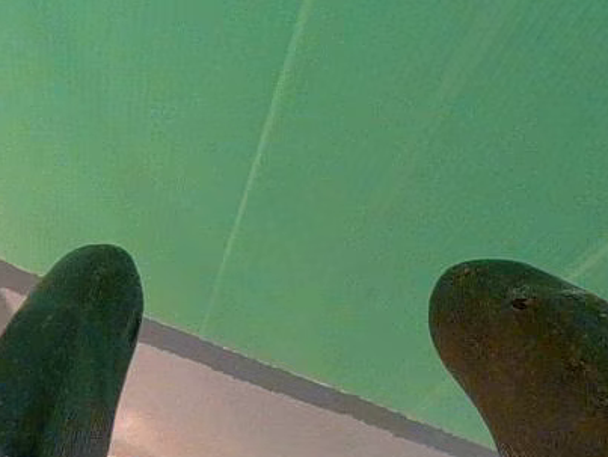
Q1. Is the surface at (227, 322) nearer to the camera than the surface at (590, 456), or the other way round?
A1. the surface at (590, 456)

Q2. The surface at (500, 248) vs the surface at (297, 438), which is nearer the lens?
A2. the surface at (500, 248)

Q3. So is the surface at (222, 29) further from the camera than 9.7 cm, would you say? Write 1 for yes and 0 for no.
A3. 1

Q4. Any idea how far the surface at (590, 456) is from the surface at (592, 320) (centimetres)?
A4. 1.6 cm

